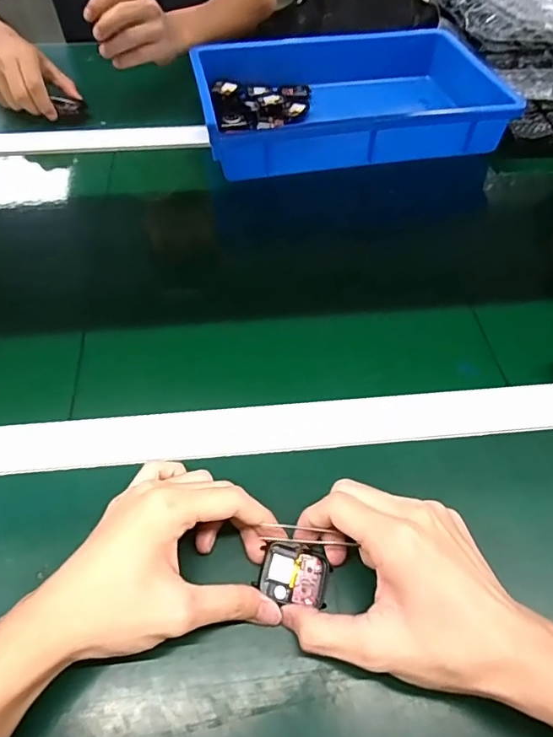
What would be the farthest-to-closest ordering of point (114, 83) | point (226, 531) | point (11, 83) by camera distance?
point (114, 83) > point (11, 83) > point (226, 531)

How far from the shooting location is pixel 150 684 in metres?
0.29

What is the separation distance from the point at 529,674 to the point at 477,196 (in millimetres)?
615

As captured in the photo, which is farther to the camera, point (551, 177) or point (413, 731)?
point (551, 177)

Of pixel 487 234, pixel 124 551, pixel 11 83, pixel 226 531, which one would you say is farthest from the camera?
pixel 487 234

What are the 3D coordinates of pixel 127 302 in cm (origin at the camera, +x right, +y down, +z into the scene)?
(-43.5, -19.3, 144.3)

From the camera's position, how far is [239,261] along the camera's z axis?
94.0 centimetres

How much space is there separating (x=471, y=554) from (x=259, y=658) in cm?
14.3

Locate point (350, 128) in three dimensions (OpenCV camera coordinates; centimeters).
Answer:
(8.6, -27.7, 57.1)

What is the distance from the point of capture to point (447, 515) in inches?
11.96

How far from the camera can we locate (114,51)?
0.61 meters

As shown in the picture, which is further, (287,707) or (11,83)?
(11,83)

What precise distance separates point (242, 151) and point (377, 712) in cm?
52.4

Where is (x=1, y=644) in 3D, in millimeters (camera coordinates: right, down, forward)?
(-143, 144, 258)

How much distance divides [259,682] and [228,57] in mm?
724

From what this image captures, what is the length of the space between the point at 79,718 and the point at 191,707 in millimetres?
63

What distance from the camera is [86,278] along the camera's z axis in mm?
1391

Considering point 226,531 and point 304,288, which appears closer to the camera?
point 226,531

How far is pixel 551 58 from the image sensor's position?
2.268ft

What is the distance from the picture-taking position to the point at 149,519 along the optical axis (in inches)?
11.11

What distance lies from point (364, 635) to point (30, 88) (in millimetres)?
714

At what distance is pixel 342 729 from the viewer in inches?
11.18

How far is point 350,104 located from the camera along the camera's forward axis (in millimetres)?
703
